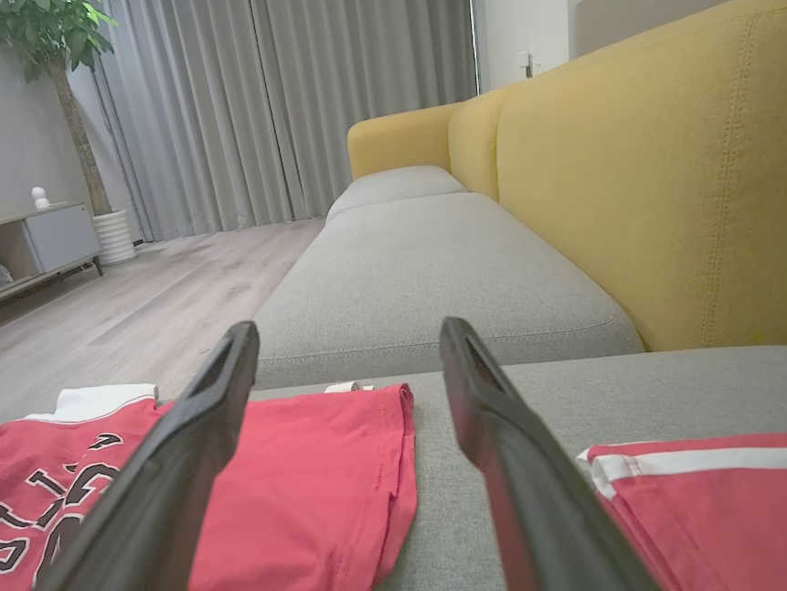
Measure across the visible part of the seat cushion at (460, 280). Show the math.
Actual size ≈ 50.1 cm
Edge pixels: (268, 299), (577, 269)
Apparent size = √((577 - 268)² + (299 - 269)²) = 310 px
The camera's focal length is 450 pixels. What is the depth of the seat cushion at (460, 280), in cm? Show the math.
Depth = focal length · actual size / apparent size = 450 · 50.1 / 310 = 72.7 cm
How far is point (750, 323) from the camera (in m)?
0.469
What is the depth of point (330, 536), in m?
0.223
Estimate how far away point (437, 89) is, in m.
3.356
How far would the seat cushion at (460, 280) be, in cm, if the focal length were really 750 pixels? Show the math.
Depth = focal length · actual size / apparent size = 750 · 50.1 / 310 = 121.2 cm
